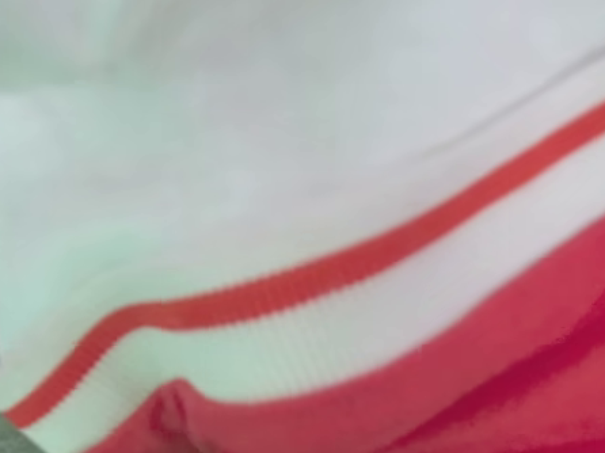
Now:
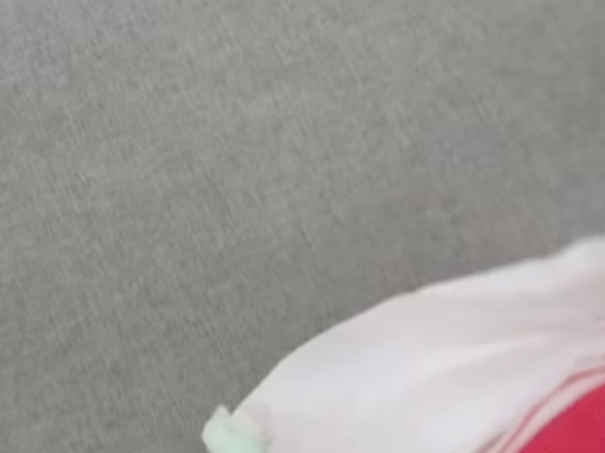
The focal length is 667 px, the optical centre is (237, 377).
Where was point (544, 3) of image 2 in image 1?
out of view
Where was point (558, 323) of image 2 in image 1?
out of view
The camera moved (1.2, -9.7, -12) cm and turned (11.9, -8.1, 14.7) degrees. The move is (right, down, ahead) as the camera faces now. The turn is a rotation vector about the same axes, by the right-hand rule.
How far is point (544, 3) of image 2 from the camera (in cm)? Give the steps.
Match in image 1: out of view, so can't triangulate
Estimated depth ≈ 24.1 cm
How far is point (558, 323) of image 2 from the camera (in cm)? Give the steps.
Match in image 1: out of view, so can't triangulate
Estimated depth ≈ 20.8 cm
